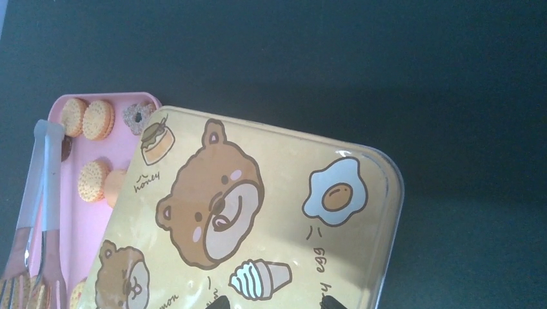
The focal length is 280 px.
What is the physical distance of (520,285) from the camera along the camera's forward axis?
14.3cm

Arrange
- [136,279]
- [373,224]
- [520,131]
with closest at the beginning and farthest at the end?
[373,224] → [520,131] → [136,279]

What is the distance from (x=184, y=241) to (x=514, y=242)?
0.185m

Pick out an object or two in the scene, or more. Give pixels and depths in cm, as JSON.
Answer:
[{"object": "lid", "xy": [271, 194], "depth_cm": 15.2}]

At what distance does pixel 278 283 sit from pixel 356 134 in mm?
109

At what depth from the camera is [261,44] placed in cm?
23.9

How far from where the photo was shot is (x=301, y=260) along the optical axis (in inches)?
5.42

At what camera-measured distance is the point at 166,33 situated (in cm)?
30.0

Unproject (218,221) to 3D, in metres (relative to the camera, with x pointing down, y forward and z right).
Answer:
(0.039, 0.166, -0.031)

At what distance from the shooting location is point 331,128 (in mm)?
200

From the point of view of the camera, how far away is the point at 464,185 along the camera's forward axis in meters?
0.159

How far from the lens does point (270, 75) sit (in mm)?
230

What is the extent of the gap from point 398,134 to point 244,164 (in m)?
0.100

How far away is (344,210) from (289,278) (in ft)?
0.145

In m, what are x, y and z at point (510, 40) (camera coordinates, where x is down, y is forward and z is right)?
(-0.066, 0.158, 0.137)

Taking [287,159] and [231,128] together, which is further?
[231,128]

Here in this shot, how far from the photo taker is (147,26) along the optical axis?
0.317 metres
